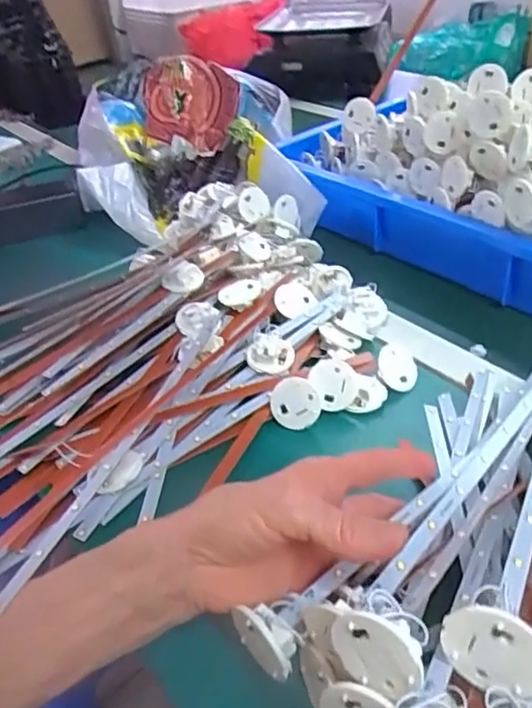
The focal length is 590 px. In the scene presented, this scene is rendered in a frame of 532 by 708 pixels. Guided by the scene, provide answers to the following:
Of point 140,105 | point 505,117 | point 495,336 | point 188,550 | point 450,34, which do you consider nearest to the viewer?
point 188,550

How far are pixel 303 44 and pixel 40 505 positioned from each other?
117.8cm

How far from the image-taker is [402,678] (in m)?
0.228

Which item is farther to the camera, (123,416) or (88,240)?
(88,240)

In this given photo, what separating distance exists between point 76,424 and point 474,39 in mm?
2561

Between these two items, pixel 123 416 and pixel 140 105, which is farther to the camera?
pixel 140 105

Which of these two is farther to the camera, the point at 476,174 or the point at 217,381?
the point at 476,174

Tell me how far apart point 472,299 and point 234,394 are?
277 mm

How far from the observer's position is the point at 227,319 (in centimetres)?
52.3

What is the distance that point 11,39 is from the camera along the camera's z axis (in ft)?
4.124

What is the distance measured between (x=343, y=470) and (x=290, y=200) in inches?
15.93

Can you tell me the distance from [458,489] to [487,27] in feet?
8.392

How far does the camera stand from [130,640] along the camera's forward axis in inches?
11.46

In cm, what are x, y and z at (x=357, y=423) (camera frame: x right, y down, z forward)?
(7.1, 5.4, 45.2)

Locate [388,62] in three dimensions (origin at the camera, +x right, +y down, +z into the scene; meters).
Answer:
(0.239, -0.568, 1.126)

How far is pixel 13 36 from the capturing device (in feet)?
4.101

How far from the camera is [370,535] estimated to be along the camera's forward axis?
262 mm

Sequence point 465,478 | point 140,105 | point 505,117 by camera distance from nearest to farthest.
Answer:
1. point 465,478
2. point 505,117
3. point 140,105

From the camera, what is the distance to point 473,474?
353 mm

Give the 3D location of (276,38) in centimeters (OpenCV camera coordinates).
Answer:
(2.2, -62.8, 115.4)

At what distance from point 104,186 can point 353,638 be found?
641 mm

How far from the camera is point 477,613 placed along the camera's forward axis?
0.217 meters

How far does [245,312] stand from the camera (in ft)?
1.721
